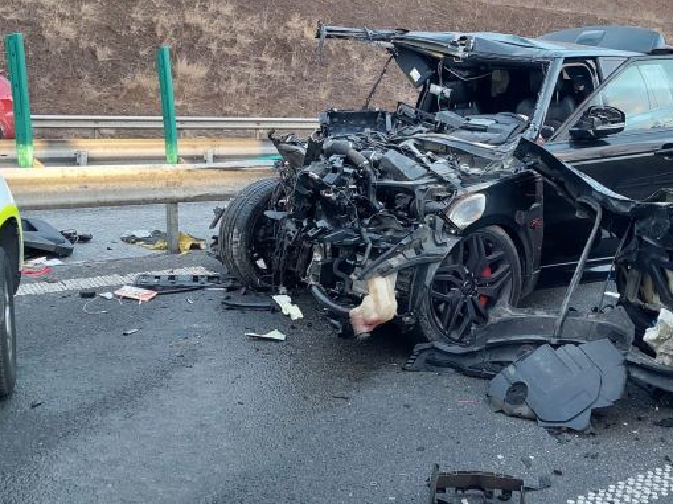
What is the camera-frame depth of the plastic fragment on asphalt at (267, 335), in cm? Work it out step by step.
Opposite edges: (248, 335), (285, 335)
Actual span across the view ≈ 22.6 cm
Apparent span = 285 - 248 = 37 px
Focal length ≈ 800 px
Distance = focal length × actual span / apparent span = 800 × 22.6 / 37 = 488.6 cm
